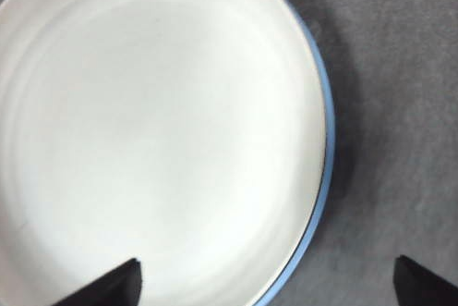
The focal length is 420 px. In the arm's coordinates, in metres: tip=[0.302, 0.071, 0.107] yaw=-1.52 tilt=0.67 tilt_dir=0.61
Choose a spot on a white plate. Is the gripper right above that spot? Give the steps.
White plate: at (140, 148)
Spot straight below the gripper: (333, 262)
Gap right in the picture ≈ -0.104 m
Gap up in the picture ≈ 0.059 m
Picture right, in the arm's axes = (cos(yaw), sin(yaw)) = (cos(-1.52), sin(-1.52)) = (0.051, -0.999)
Picture up, in the arm's axes = (-sin(yaw), cos(yaw)) = (0.999, 0.051)
Move = gap right * picture right + gap up * picture up = -0.104 * (0.051, -0.999) + 0.059 * (0.999, 0.051) = (0.054, 0.107) m
Target = tip + move = (0.302, 0.071) + (0.054, 0.107) = (0.356, 0.178) m
Distance to move = sqrt(0.054^2 + 0.107^2) = 0.120 m
Lined up (within 0.02 m)? 0.120 >= 0.02, so no
